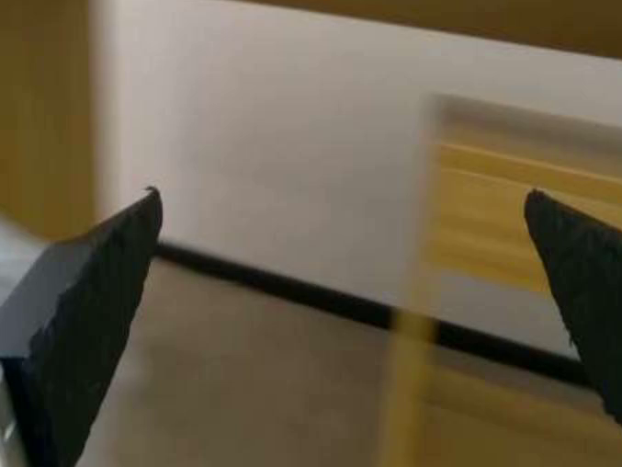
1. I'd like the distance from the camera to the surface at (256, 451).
Roughly 79.6 centimeters.
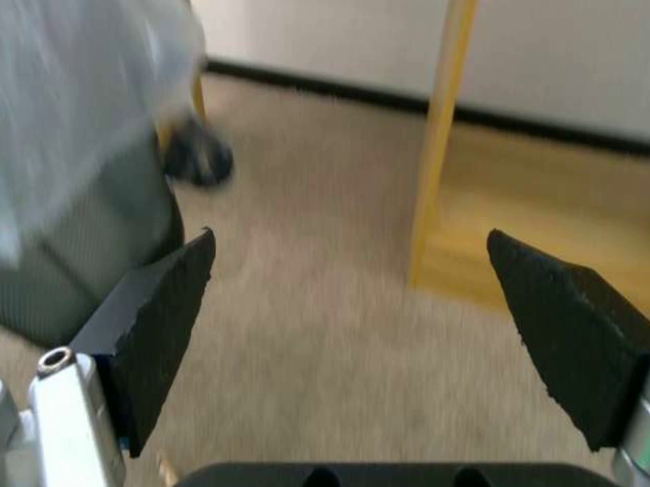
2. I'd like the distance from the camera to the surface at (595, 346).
Roughly 7.8 centimeters.
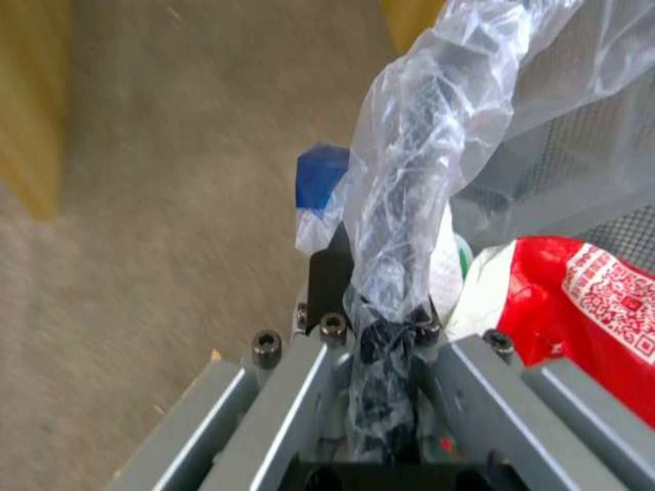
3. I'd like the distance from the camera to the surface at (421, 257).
Roughly 10.2 centimeters.
